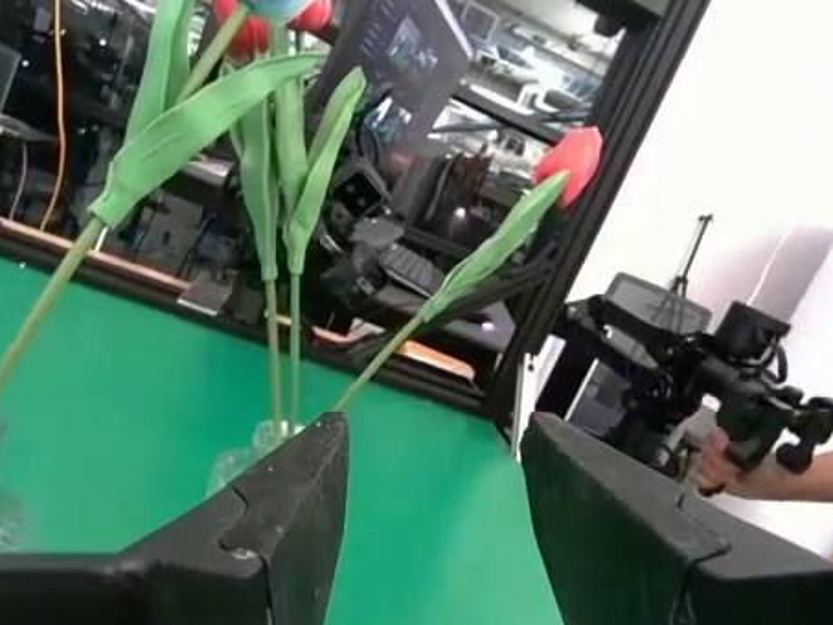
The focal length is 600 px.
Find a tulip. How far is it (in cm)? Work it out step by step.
Position in the image: (572, 159)
Endpoints: (556, 146), (590, 179)
Size in the image = sqrt((590 - 556)^2 + (179 - 146)^2) = 47 px
Real size: about 2.6 cm
Depth = focal length * real size / size in the image = 600 * 2.6 / 47 = 33.2 cm
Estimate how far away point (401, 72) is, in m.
1.205
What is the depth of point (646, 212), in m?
3.622
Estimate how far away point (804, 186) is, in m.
3.147
